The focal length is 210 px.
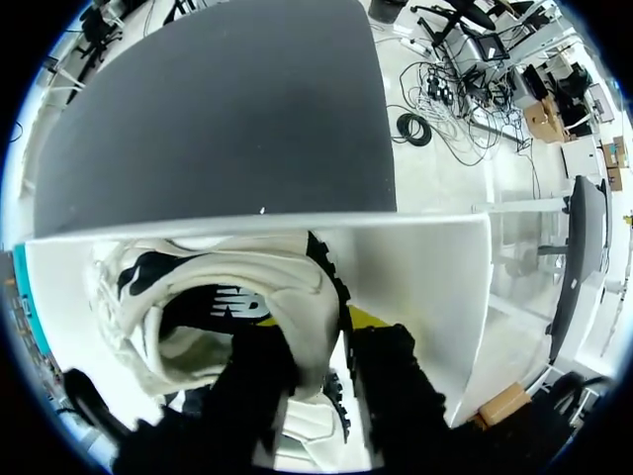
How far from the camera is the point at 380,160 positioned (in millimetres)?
181

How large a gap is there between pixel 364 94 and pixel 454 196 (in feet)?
3.520

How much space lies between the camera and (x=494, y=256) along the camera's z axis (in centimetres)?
98.8

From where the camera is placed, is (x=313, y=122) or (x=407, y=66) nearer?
(x=313, y=122)

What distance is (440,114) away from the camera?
937 mm

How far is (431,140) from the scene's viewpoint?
0.955 metres

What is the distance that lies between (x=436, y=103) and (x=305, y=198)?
1.273m

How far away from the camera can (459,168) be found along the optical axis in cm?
97.5

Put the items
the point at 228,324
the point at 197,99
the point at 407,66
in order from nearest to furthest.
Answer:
the point at 228,324 → the point at 197,99 → the point at 407,66

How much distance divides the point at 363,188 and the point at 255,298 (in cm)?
12.8

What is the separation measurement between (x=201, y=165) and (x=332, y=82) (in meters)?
0.157

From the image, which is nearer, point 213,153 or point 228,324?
point 228,324

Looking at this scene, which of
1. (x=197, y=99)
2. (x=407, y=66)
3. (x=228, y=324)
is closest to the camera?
(x=228, y=324)

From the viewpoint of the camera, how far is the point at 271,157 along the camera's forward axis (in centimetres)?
17.5

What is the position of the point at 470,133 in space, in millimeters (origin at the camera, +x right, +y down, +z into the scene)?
(950, -636, 959)

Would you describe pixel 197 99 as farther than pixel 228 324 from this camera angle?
Yes

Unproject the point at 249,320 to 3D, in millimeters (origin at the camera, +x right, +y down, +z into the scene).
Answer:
(-52, 64, 138)

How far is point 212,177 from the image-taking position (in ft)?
0.567

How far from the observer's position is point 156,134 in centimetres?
16.5

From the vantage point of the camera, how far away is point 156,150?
167mm

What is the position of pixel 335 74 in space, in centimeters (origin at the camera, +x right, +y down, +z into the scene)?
(1.6, -16.7, 17.3)

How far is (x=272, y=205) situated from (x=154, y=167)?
0.150 meters
